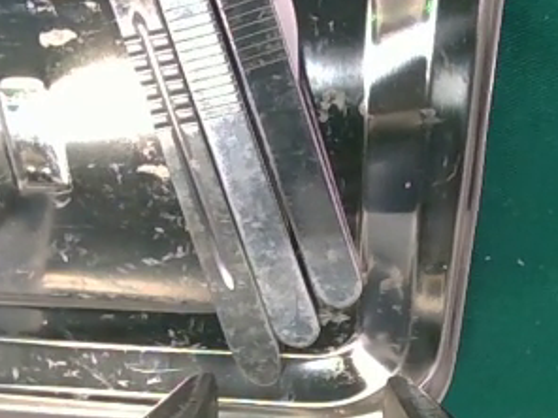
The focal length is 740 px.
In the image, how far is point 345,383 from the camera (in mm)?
182

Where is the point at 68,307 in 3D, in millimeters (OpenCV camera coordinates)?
(-52, 25, 186)

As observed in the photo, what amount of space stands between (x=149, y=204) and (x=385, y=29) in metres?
0.064

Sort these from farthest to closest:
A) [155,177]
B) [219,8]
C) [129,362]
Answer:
[129,362]
[155,177]
[219,8]

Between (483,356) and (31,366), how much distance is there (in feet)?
0.388

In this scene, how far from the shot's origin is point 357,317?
17.2 centimetres

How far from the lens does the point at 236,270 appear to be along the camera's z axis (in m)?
0.171

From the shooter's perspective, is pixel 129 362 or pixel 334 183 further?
pixel 129 362

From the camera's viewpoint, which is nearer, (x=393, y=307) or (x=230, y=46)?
(x=230, y=46)

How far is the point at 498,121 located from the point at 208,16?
5.9 cm

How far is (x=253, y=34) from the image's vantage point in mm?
145

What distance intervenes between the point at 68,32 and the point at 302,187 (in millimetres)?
55

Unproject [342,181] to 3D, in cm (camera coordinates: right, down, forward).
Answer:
(1.3, -0.5, 15.7)

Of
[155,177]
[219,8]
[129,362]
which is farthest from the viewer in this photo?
[129,362]

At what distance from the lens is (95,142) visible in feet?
0.531

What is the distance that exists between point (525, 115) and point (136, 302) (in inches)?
3.89

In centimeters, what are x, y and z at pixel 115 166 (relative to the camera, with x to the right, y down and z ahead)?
(-3.5, -0.9, 16.4)

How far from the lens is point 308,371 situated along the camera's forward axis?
182mm

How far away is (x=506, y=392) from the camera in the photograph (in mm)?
180

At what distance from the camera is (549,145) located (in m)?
0.148

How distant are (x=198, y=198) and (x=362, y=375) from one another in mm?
60

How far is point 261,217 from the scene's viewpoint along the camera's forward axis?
0.163 meters

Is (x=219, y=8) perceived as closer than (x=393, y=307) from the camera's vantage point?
Yes
